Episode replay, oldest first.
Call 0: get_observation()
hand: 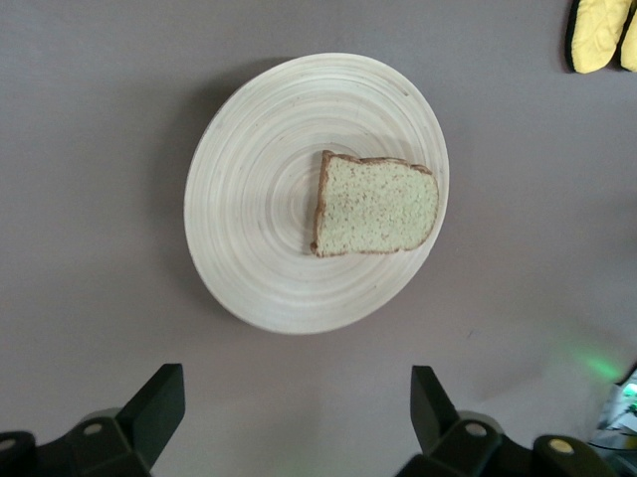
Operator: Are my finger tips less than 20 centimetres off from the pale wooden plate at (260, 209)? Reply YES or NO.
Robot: NO.
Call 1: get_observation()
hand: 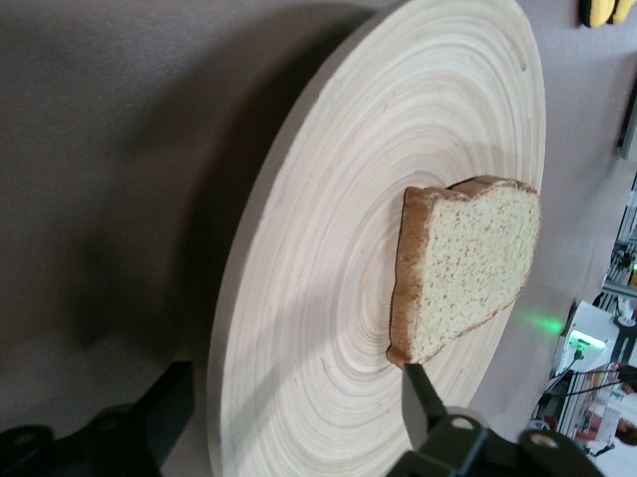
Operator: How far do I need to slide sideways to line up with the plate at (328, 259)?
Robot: 1.4 centimetres right.
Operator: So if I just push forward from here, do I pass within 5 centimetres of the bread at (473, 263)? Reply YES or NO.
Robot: NO.
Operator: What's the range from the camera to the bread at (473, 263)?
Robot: 25.2 centimetres.
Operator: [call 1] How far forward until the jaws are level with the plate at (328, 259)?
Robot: 1.3 centimetres.
